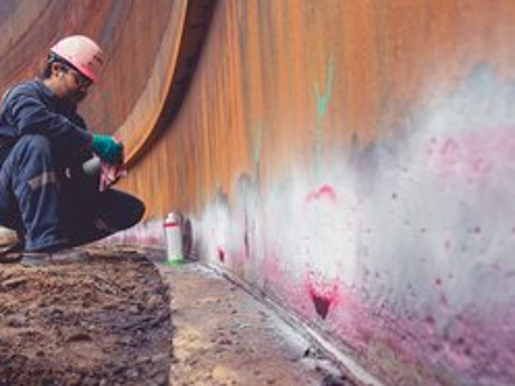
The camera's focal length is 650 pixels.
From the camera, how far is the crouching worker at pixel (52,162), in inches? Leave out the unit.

114.2

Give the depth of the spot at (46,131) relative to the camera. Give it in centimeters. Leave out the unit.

286.0

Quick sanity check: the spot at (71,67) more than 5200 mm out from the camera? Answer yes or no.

No

